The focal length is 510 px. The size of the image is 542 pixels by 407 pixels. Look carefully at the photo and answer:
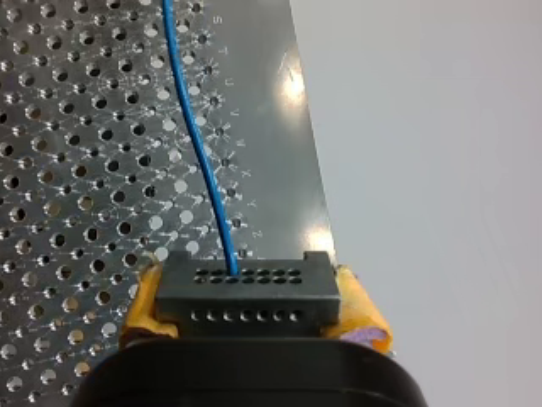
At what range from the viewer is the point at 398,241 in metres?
0.362

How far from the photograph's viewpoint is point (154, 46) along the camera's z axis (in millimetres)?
322

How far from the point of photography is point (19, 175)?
0.993 feet

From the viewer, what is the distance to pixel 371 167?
359 millimetres

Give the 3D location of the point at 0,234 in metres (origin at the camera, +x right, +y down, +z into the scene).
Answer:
(-0.164, 0.019, 0.301)

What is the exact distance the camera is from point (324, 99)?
0.353 m

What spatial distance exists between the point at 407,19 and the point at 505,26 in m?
0.075

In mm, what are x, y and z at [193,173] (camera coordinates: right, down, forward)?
(-49, -19, 323)

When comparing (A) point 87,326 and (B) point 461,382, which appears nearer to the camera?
(A) point 87,326

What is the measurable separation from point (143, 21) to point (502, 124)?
25.9 centimetres

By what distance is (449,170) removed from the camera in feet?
1.214

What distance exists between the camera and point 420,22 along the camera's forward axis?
0.369 m

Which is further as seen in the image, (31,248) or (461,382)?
(461,382)

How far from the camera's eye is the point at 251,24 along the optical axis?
335 millimetres

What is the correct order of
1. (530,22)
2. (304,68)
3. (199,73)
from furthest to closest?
(530,22), (304,68), (199,73)

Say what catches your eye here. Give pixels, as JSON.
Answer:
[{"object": "black connector", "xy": [246, 292]}]

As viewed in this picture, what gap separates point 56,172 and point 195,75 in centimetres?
10.6

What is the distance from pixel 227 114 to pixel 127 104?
0.063 meters
